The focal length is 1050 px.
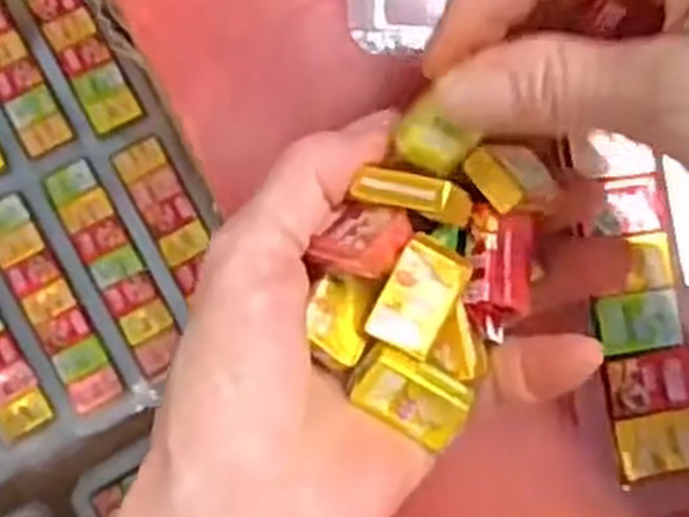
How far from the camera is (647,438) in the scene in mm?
304

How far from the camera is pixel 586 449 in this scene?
0.998 feet

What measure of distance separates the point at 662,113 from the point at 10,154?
16.98 inches

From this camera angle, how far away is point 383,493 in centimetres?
24.3

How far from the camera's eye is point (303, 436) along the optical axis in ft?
0.78

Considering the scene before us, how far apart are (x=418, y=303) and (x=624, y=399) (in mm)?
92

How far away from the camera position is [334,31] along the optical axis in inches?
11.96

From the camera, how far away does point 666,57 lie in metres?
0.21

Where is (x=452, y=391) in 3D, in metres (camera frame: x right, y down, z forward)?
(0.025, 0.031, 0.249)

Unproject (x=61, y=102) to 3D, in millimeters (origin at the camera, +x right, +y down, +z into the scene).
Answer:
(-154, -85, 564)

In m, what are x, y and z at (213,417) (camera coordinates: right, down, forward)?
(-0.028, 0.034, 0.227)

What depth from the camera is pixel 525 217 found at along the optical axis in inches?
10.28

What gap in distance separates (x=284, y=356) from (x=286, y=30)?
11.2 cm

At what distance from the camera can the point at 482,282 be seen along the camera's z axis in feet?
0.81

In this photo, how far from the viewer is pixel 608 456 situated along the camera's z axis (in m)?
0.30
